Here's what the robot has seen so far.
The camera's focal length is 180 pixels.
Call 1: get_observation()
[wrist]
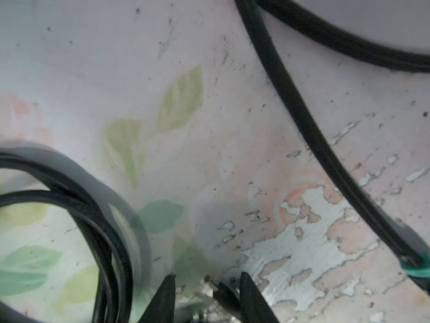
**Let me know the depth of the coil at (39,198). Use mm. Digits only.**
76

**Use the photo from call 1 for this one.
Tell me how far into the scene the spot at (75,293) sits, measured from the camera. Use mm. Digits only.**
86

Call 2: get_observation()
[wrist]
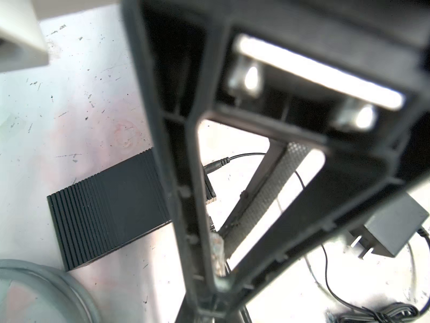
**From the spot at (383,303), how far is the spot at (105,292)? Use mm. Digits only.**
261

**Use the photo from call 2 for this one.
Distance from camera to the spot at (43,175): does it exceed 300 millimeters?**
no

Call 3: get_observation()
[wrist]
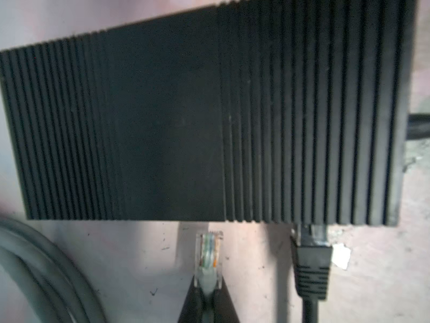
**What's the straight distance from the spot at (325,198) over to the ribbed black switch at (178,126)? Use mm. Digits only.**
55

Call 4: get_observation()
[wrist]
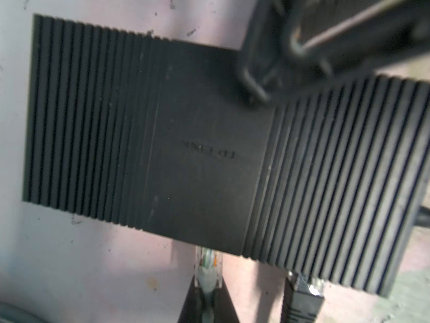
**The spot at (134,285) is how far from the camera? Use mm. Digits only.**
96

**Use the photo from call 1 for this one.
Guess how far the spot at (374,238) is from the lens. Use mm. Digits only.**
94

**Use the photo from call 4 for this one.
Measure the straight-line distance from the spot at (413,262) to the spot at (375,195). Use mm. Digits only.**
63

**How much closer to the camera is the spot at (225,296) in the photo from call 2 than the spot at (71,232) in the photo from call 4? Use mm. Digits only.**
29

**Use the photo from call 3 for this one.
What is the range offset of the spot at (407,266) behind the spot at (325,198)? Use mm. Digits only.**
22

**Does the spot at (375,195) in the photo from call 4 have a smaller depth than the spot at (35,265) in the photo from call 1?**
yes

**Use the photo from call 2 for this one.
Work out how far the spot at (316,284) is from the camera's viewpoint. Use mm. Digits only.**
168

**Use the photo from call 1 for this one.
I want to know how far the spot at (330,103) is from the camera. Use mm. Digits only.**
86

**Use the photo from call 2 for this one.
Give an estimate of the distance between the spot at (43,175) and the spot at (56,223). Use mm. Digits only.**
72

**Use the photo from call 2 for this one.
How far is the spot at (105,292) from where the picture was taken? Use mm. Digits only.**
160

